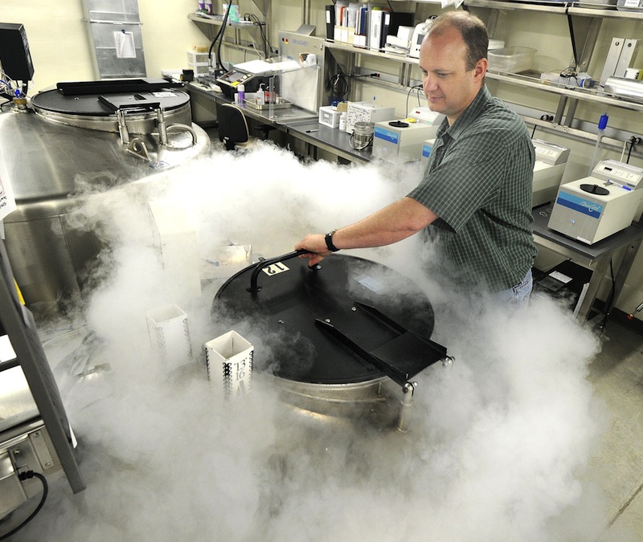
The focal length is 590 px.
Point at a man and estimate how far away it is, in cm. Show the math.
Pixel: (462, 173)
Edge pixels: (457, 279), (469, 14)
Apparent size = sqrt((469 - 457)^2 + (279 - 14)^2) = 265 px
Real size ≈ 94.7 cm
Depth = focal length * real size / apparent size = 590 * 94.7 / 265 = 210.8 cm
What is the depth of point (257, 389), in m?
1.722
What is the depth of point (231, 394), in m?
1.676
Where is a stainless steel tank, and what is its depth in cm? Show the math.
Pixel: (336, 332)
Edge pixels: (223, 284), (445, 363)
Apparent size = sqrt((445 - 223)^2 + (363 - 284)^2) = 236 px
Real size ≈ 73.7 cm
Depth = focal length * real size / apparent size = 590 * 73.7 / 236 = 184.2 cm
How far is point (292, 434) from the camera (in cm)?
165.1
